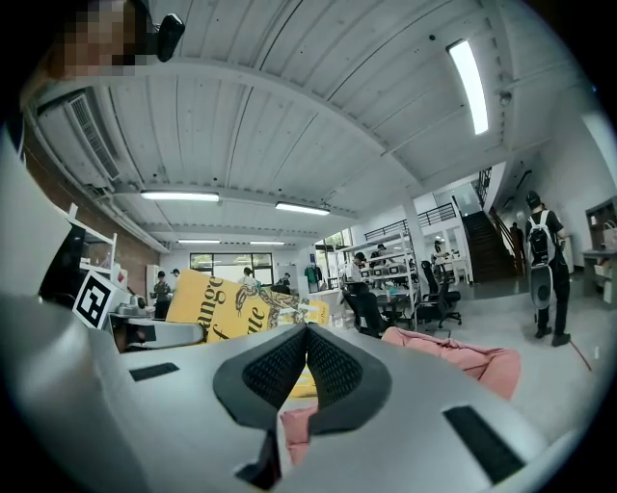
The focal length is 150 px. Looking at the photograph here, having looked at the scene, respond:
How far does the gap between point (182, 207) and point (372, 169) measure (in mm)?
3834

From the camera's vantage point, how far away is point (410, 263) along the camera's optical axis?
2.822 meters

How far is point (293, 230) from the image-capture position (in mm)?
4778

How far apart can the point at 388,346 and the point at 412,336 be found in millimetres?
751

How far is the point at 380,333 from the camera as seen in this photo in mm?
1786

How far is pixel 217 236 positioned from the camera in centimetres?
384.3

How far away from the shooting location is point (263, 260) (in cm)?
489.8

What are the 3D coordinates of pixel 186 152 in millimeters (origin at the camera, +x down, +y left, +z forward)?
(-1272, 1591, 1343)

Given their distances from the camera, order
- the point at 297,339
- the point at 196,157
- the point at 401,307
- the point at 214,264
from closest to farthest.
1. the point at 297,339
2. the point at 196,157
3. the point at 401,307
4. the point at 214,264

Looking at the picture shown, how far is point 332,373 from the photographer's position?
0.070 m

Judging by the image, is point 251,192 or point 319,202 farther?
point 319,202

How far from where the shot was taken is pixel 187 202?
236.3 centimetres

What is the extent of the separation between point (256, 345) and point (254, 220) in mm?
3954

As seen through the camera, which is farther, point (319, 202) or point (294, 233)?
point (294, 233)

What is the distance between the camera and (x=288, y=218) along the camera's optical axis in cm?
383.5

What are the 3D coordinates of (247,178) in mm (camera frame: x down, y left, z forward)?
(-1177, 1012, 2144)

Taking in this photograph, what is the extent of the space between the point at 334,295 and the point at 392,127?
3403 millimetres
